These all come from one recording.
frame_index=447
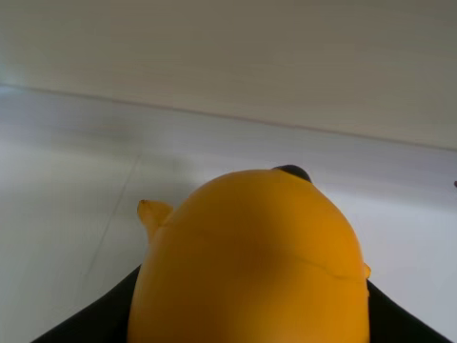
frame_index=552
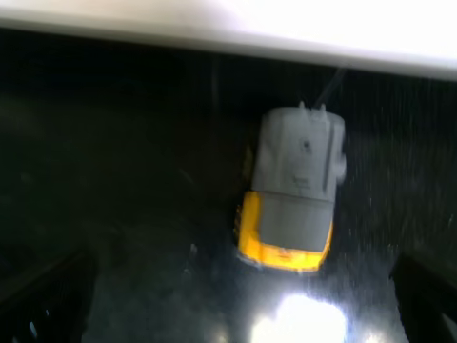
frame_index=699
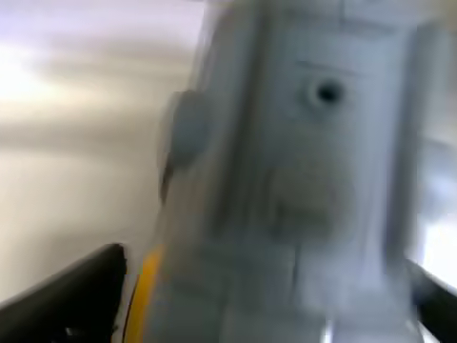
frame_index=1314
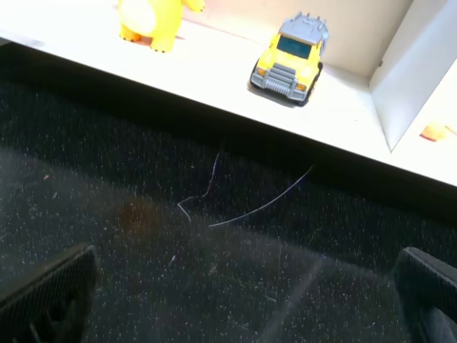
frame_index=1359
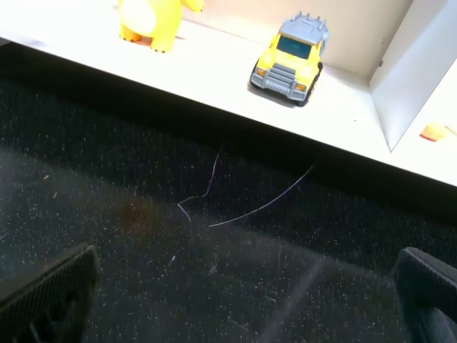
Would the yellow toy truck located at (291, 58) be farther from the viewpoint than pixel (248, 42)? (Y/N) N.
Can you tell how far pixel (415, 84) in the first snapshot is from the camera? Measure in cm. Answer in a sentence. In camera coordinates, pixel (415, 84) in the first snapshot has a depth of 22.2 cm.
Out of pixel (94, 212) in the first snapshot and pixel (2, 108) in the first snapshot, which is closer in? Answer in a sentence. Of the two, pixel (94, 212) in the first snapshot and pixel (2, 108) in the first snapshot, the one nearest the camera is pixel (94, 212) in the first snapshot.
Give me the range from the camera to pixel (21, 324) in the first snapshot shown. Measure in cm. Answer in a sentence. The scene depth at pixel (21, 324) in the first snapshot shown is 17.3 cm.
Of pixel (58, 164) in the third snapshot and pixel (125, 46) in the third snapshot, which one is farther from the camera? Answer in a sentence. For pixel (125, 46) in the third snapshot versus pixel (58, 164) in the third snapshot, the deeper object is pixel (125, 46) in the third snapshot.
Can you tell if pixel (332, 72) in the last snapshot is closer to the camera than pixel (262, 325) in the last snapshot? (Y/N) N.
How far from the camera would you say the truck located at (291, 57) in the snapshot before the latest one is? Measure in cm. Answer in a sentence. Relative to the camera, the truck located at (291, 57) in the snapshot before the latest one sits at a depth of 30.8 cm.
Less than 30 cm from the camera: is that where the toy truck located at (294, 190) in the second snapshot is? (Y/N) Y.
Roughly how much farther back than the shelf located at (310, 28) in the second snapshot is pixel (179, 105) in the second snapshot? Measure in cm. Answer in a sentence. The depth of pixel (179, 105) in the second snapshot minus the depth of the shelf located at (310, 28) in the second snapshot comes out to 9.0 cm.
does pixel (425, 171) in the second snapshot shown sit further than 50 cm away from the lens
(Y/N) N.
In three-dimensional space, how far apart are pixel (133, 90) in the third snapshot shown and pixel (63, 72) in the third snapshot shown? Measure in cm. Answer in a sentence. Pixel (63, 72) in the third snapshot shown lies at a distance from pixel (133, 90) in the third snapshot shown of about 6.0 cm.
